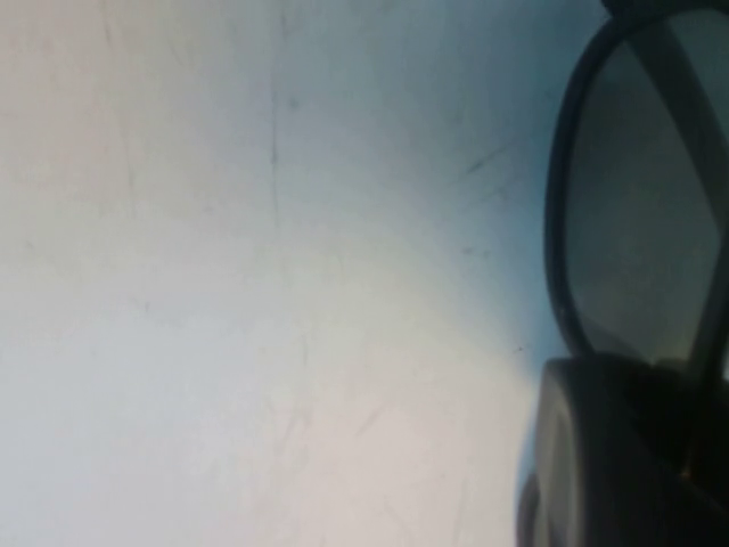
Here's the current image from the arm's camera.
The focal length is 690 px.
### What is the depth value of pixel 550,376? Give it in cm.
It's about 11.2 centimetres away.

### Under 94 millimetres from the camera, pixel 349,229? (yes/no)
No

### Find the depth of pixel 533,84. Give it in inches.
Somewhere near 4.7 inches.

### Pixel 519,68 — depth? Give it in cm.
Looks like 11.9 centimetres.

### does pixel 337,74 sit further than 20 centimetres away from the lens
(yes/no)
No

